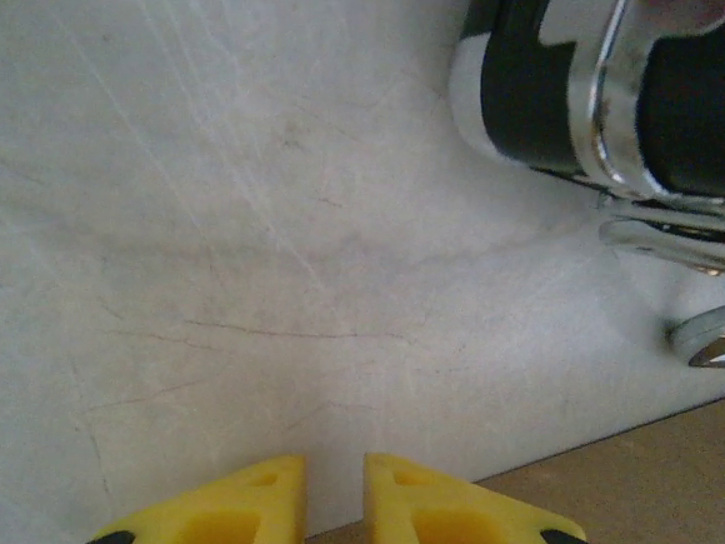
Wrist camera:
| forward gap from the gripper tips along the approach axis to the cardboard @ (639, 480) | 2.7 cm |
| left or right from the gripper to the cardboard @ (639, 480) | right |
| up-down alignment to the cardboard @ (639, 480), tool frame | 3.0 cm down |
